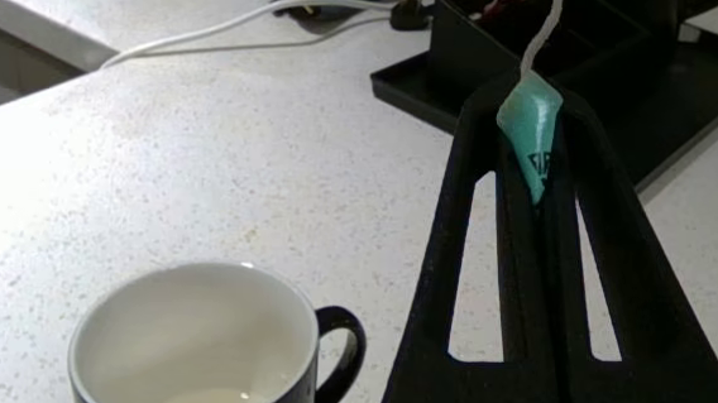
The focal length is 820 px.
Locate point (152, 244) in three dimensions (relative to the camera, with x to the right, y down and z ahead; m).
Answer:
(-0.124, 0.025, 0.526)

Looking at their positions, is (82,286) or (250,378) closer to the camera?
(250,378)

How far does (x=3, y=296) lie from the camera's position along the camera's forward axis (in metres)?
0.484

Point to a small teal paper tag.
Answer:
(530,130)

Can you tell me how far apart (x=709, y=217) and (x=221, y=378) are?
14.76 inches

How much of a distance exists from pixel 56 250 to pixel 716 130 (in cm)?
51.7

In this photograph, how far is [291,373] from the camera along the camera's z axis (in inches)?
13.93

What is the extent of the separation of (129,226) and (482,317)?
228 mm

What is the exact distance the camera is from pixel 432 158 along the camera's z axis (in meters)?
0.619

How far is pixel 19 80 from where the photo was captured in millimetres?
916

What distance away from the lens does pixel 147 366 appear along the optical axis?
354 mm

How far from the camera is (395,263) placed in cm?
52.1

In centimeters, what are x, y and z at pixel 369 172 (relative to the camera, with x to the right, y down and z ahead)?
(1.0, -2.2, 60.3)

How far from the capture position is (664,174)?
0.619 m

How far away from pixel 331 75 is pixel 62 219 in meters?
0.271

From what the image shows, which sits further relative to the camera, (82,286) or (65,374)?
(82,286)

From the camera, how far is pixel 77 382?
31.1 cm

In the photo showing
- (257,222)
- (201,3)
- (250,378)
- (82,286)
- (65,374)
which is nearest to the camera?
(250,378)
